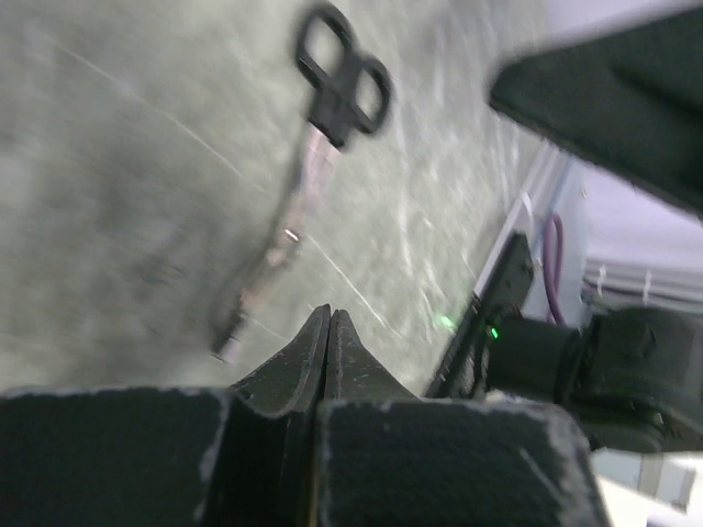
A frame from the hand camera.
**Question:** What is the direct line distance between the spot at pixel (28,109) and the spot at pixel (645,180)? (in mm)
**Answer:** 165 mm.

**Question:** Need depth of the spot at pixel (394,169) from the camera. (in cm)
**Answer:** 22.6 cm.

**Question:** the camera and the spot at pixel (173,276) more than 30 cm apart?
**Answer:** No.

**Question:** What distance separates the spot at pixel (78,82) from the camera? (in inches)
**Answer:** 4.4 in.

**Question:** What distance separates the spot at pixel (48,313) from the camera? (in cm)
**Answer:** 11.5 cm.

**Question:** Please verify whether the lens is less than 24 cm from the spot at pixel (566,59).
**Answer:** Yes.

